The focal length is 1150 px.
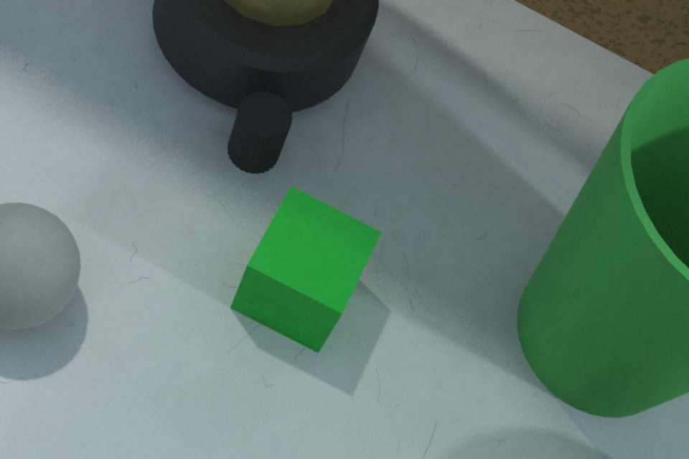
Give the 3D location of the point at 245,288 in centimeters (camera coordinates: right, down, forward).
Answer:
(-3.3, 2.0, 37.8)

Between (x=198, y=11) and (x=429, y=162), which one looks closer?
(x=198, y=11)

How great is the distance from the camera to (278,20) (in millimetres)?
408

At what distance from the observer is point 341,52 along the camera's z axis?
1.363ft

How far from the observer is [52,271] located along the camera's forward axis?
347 millimetres

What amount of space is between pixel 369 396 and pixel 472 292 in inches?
2.32

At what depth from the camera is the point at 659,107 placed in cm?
35.6

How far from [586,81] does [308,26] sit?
0.13 meters

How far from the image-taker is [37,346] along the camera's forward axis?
371 mm

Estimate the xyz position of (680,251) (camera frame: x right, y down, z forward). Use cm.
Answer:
(12.2, 0.8, 41.7)

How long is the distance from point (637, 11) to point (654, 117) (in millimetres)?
124

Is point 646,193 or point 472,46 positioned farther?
point 472,46

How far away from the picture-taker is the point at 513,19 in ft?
1.60

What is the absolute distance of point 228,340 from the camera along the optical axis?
1.273ft

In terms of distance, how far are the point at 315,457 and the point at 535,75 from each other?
0.633ft

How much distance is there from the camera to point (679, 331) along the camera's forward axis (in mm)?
328

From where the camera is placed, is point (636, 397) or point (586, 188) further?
point (636, 397)
